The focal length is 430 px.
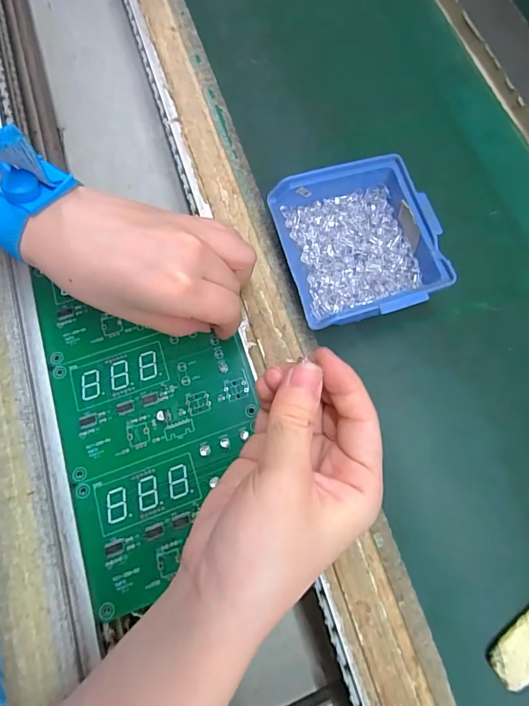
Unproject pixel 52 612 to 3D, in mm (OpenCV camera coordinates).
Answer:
(-115, 138, 265)

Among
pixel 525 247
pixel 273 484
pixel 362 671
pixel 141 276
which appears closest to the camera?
pixel 273 484

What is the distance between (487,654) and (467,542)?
5.5 cm

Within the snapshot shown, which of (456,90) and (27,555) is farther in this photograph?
(456,90)

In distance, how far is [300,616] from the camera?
371mm

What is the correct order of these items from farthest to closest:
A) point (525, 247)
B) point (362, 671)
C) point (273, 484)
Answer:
point (525, 247) > point (362, 671) > point (273, 484)

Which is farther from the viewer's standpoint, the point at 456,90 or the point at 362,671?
the point at 456,90

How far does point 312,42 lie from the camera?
1.143ft

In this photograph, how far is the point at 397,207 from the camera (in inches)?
11.43

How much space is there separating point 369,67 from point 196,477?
1.169 feet

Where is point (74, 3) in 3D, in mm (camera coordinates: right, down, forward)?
(-243, -451, 501)

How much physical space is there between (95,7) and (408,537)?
2.181 ft

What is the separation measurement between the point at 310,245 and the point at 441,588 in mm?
223

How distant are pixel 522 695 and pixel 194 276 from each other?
0.947ft

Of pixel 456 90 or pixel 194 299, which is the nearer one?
pixel 194 299

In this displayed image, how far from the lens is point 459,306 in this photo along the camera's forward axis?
29.8 cm

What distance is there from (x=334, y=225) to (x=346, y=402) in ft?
0.480

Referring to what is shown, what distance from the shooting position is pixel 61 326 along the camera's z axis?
0.306 metres

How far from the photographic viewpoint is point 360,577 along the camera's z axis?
0.268 meters

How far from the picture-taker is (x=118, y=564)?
27.9 cm

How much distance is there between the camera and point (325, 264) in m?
0.290

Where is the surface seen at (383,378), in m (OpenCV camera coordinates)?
(0.083, 0.014, 0.294)

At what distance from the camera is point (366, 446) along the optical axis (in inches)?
7.99
